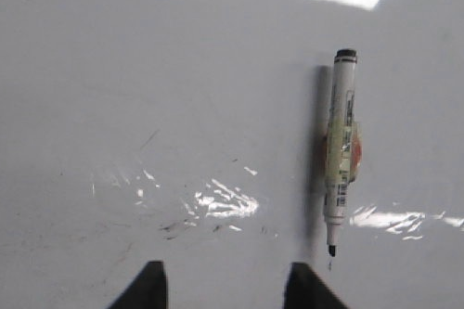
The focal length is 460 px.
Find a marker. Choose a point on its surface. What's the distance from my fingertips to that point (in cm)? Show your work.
Where the fingertips would meet: pixel (228, 294), depth ≈ 11.6 cm
Marker: pixel (343, 145), depth ≈ 29.8 cm
Ahead = object depth - fingertip depth = 29.8 - 11.6 = 18.2 cm
Right of the fingertips ≈ 7.5 cm
Down from the fingertips ≈ -4.5 cm
Distance = sqrt(ahead^2 + right^2 + down^2) = sqrt(18.2^2 + 7.5^2 + (-4.5)^2) = 20.2 cm
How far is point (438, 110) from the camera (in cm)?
34.3
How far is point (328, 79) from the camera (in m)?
0.314
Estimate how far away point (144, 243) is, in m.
0.280
